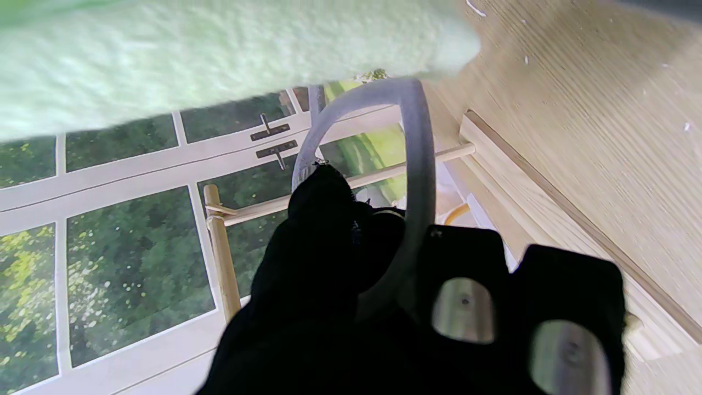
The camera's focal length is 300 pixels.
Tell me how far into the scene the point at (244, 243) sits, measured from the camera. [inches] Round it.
About 18 in.
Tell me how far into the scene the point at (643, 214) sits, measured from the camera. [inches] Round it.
About 9 in.
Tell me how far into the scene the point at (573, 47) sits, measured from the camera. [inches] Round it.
About 10 in.
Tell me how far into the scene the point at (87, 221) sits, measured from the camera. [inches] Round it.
About 18 in.
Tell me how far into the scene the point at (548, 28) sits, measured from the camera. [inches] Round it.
About 10 in.
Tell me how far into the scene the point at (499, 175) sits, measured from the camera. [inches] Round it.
About 15 in.
